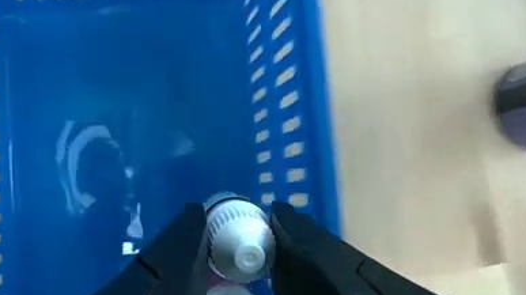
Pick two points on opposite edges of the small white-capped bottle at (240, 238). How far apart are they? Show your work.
Actual size: about 2.0 cm
Edge pixels: (239, 197), (243, 283)
Apparent size = sqrt((243 - 239)^2 + (283 - 197)^2) = 86 px
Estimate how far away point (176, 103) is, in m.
0.16
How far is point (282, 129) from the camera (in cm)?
13.5
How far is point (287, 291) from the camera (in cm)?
8.7
